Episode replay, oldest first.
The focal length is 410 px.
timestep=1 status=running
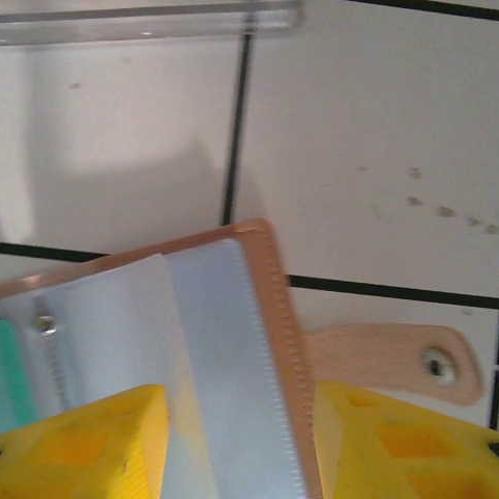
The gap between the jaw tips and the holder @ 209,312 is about 0.05 metres.
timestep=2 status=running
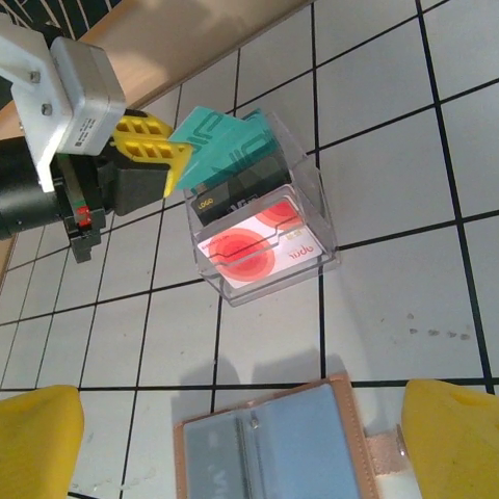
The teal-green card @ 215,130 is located 0.24 metres from the end effector's fingertips.
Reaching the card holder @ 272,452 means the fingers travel 0.03 metres to the right, 0.18 metres down and 0.12 metres forward.
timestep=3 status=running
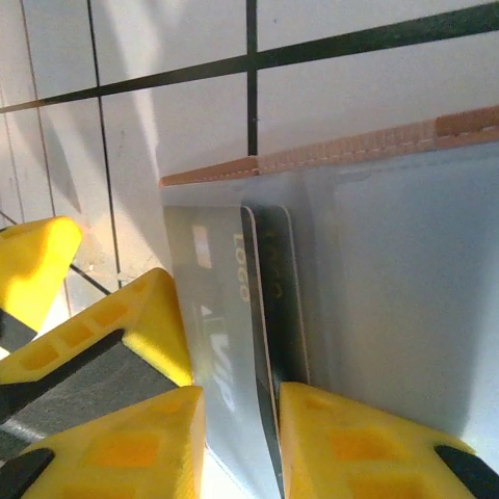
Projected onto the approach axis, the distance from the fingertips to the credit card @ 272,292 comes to 0.01 metres.
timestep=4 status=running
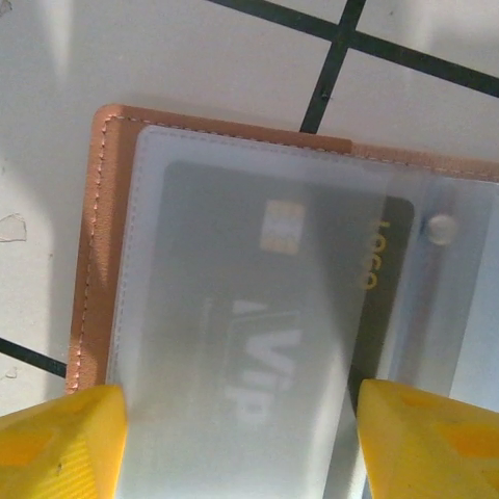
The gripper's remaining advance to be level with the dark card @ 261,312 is 0.01 metres.
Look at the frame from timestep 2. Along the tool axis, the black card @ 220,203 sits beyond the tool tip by 0.26 metres.
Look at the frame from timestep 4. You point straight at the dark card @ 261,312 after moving 0.01 metres to the right and 0.02 metres up.
